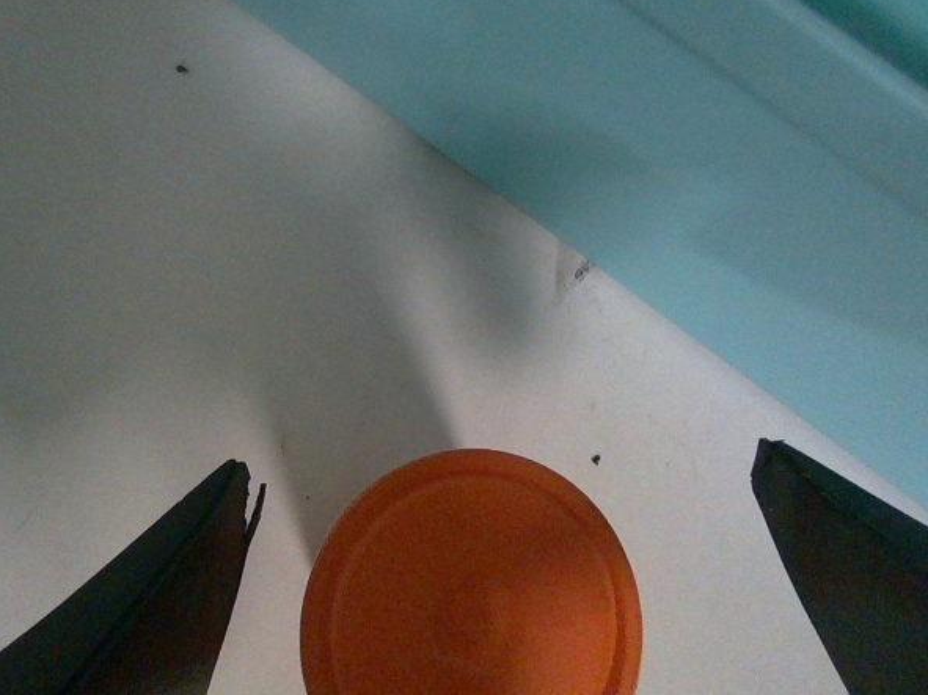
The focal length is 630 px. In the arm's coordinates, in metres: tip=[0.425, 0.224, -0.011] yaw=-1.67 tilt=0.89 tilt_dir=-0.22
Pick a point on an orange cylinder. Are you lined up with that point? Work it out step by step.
Orange cylinder: at (471, 585)
Spot straight below the gripper: (475, 466)
Gap right in the image ≈ -0.003 m
Gap up in the image ≈ -0.017 m
Image right, in the arm's axes = (cos(yaw), sin(yaw)) = (cos(-1.67), sin(-1.67)) = (-0.099, -0.995)
Image up, in the arm's axes = (-sin(yaw), cos(yaw)) = (0.995, -0.099)
Move = gap right × image right + gap up × image up = -0.003 × (-0.099, -0.995) + (-0.017) × (0.995, -0.099) = (-0.017, 0.005) m
Target = tip + move = (0.425, 0.224) + (-0.017, 0.005) = (0.408, 0.229) m
Length of the move = √((-0.017)² + 0.005²) = 0.018 m
Lined up (within 0.02 m)? 0.018 < 0.02, so yes
